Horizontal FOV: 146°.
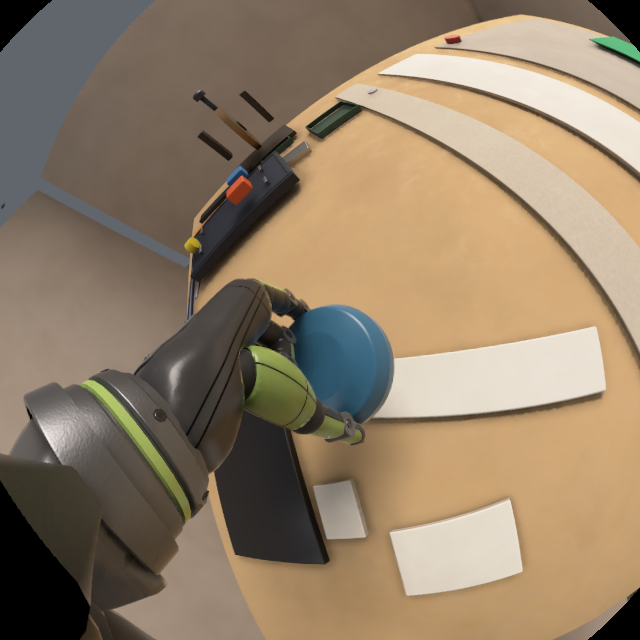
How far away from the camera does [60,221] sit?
1.025m

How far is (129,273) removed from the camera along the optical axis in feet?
4.867

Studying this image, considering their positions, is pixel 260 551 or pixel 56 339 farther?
pixel 56 339

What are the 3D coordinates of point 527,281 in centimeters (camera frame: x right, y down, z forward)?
(20.6, -3.8, 18.8)

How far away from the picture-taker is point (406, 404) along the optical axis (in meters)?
0.221

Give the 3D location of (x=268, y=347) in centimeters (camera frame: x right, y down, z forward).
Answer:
(-3.7, 2.0, 17.9)

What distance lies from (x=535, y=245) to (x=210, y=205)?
0.869 meters

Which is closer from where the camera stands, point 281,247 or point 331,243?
point 331,243

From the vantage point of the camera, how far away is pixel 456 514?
0.158 metres

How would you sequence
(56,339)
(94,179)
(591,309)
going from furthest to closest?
(94,179)
(56,339)
(591,309)

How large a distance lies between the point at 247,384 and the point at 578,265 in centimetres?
30.8

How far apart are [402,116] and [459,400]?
496 millimetres

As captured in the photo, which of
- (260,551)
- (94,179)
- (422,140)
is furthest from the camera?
(94,179)

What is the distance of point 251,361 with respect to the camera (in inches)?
3.82

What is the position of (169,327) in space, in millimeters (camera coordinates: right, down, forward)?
(-1083, 54, 1588)

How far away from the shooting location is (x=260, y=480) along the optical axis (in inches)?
11.00

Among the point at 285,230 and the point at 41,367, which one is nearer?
the point at 285,230

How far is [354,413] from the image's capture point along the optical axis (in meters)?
0.156

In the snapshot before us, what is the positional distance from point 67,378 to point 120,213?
4.360ft

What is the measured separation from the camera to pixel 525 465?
14.0cm

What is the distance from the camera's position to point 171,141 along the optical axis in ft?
3.940

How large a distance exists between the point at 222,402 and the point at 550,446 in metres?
0.252

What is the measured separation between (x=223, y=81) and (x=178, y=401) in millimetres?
1906
